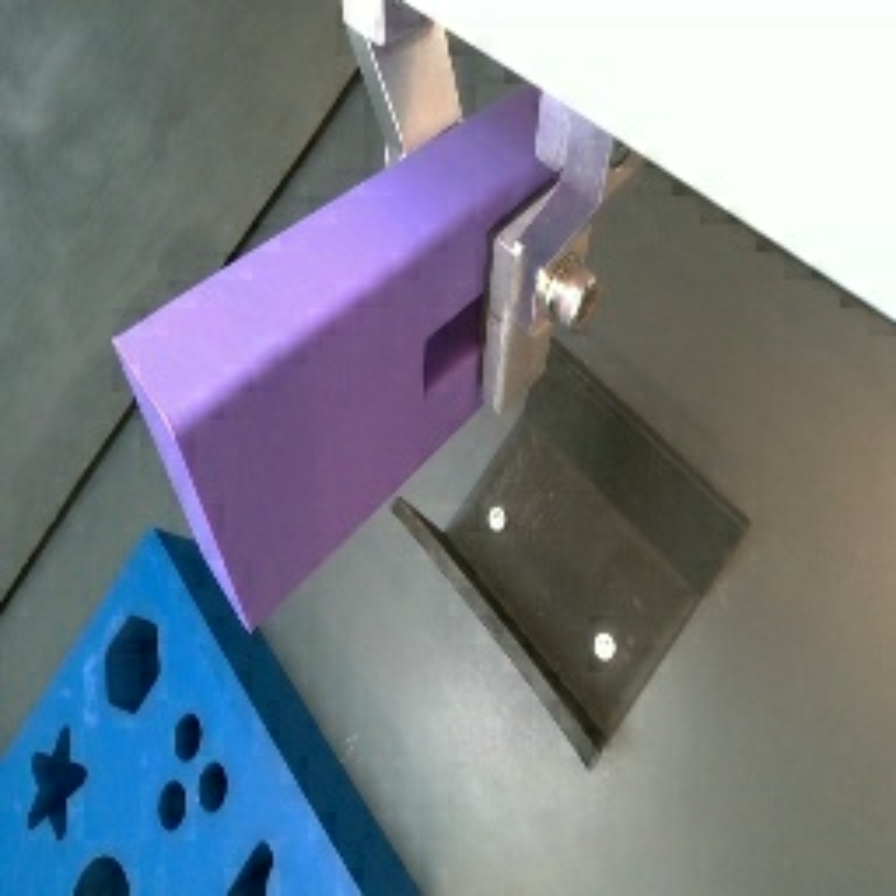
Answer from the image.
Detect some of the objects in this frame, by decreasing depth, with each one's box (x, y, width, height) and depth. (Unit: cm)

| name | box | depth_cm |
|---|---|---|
| blue shape sorting board | [0, 532, 416, 364] | 29.8 |
| black metal bracket | [392, 343, 357, 423] | 29.2 |

